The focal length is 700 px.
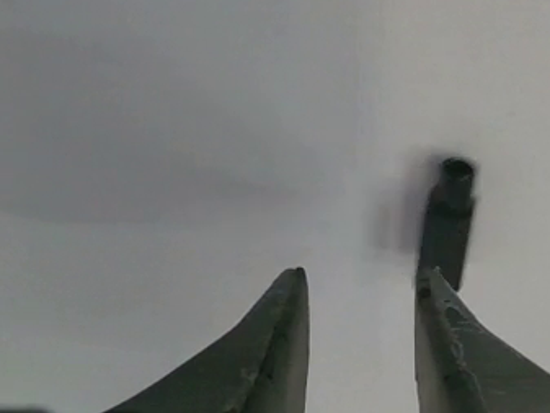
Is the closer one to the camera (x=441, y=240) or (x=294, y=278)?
(x=294, y=278)

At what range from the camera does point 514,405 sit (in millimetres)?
74

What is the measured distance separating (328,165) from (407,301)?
0.046m

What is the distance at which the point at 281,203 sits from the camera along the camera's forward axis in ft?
0.612

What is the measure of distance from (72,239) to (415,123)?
0.114 meters

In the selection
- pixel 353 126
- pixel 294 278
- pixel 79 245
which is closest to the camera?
pixel 294 278

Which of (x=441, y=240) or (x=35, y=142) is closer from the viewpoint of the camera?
(x=441, y=240)

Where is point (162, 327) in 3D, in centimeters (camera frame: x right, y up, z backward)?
(-3.5, -3.8, -23.1)

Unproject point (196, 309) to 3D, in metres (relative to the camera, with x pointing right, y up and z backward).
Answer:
(-0.023, -0.031, -0.220)

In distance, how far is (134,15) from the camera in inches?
6.70

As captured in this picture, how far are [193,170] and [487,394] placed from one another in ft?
0.408

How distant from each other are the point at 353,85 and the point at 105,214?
0.089 m

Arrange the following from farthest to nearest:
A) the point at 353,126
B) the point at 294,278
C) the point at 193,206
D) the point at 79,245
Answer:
the point at 79,245
the point at 193,206
the point at 353,126
the point at 294,278

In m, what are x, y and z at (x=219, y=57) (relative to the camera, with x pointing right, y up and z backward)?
(-0.013, 0.035, -0.168)

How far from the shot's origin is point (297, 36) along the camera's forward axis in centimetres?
15.8

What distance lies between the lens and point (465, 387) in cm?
8.1

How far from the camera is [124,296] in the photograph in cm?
22.8

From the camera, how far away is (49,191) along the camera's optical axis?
213mm

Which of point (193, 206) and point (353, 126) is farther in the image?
point (193, 206)

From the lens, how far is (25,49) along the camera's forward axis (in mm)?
187

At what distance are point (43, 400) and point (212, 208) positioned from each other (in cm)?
12.9

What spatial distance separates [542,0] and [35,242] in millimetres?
166

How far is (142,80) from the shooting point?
18.0cm
